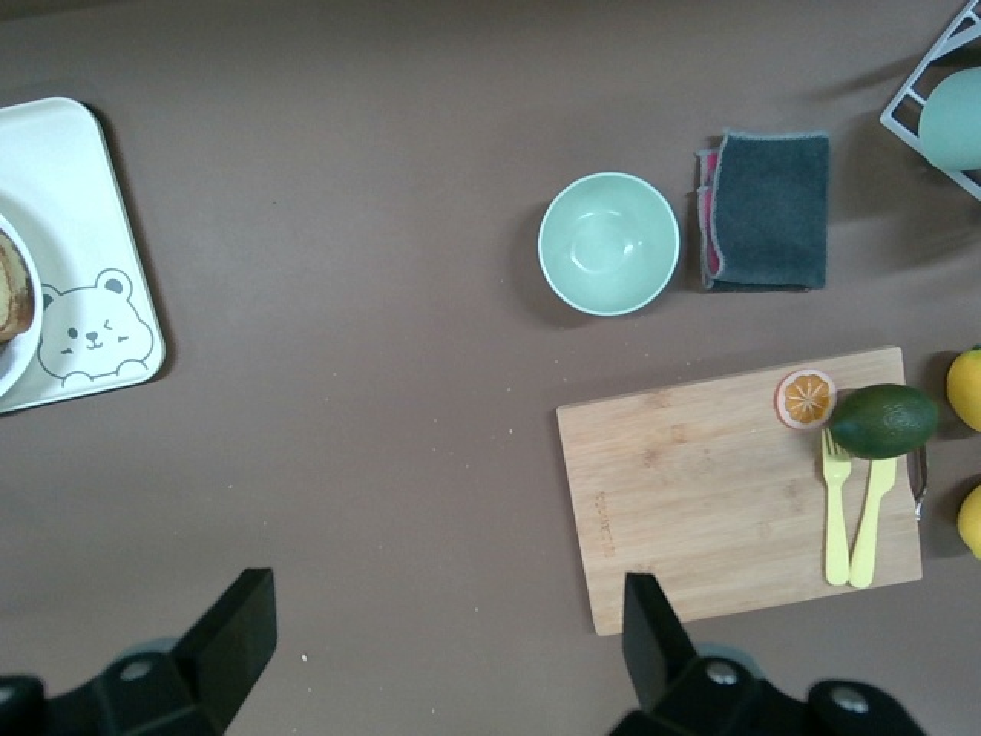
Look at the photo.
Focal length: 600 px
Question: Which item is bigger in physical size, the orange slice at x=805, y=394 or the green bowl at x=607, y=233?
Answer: the green bowl

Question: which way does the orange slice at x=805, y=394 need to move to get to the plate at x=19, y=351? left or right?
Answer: left

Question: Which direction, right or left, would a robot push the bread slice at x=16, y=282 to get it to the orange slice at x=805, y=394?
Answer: right

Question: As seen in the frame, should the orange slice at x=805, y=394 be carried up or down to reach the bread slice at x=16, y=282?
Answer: up

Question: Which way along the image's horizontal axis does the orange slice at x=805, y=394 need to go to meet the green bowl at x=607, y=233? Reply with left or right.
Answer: left

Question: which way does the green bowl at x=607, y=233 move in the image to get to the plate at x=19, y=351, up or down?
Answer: down

